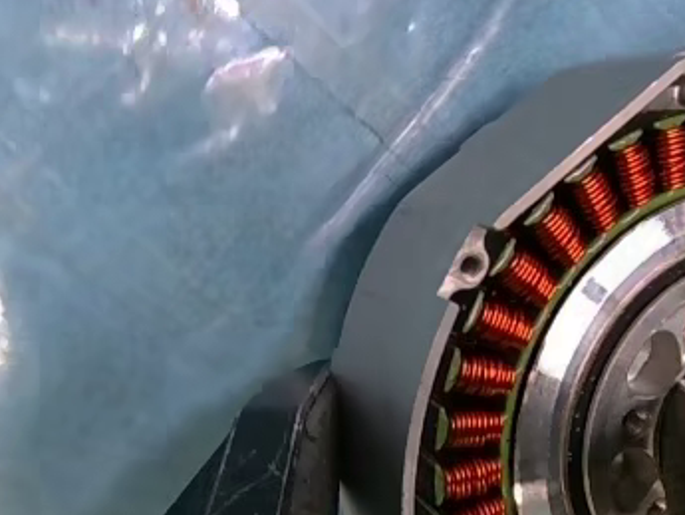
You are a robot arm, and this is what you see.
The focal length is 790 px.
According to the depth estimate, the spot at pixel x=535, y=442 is 92 millimetres from the camera.
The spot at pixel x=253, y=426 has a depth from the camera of 87 millimetres.
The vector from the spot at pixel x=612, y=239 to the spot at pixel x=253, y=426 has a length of 47 millimetres.
